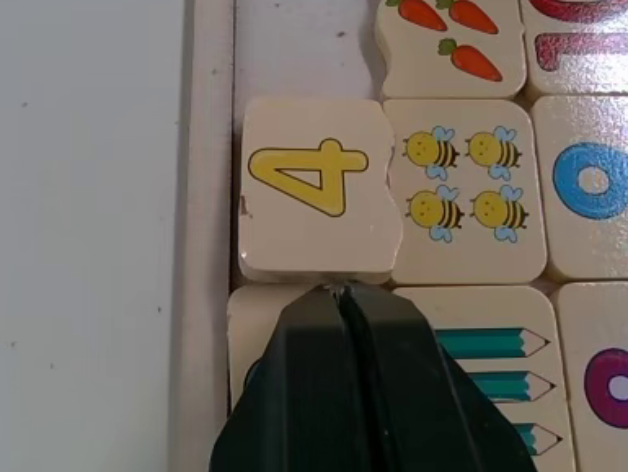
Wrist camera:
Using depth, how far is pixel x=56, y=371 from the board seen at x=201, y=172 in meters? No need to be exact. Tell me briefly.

It comes to 0.04 m.

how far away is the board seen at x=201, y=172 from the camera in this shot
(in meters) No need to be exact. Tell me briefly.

Around 0.12 m.

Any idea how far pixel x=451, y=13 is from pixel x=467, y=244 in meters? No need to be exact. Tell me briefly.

The distance is about 0.05 m.

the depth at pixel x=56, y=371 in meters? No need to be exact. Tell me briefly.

Maybe 0.11 m.

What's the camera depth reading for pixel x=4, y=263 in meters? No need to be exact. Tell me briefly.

Around 0.11 m.

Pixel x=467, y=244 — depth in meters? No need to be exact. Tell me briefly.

I'd estimate 0.11 m.

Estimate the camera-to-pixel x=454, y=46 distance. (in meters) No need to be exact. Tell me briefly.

Around 0.13 m.

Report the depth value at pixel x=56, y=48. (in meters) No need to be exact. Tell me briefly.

The depth is 0.13 m.

